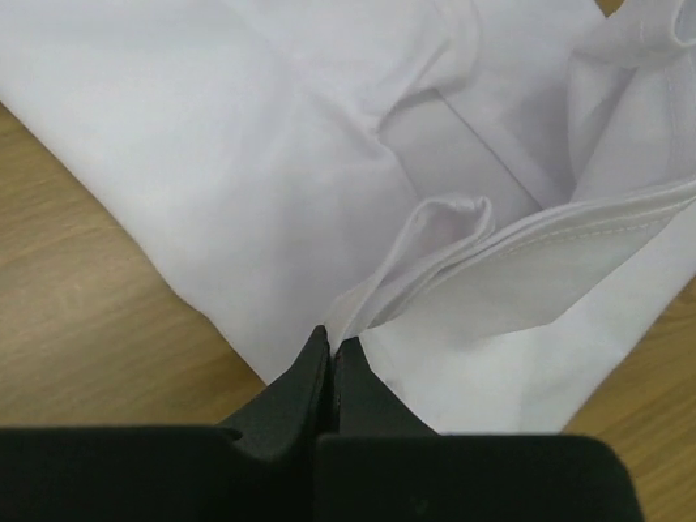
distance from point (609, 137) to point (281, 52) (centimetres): 13.6
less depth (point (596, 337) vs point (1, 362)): point (1, 362)
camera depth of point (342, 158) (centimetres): 22.7
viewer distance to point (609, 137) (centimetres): 17.4
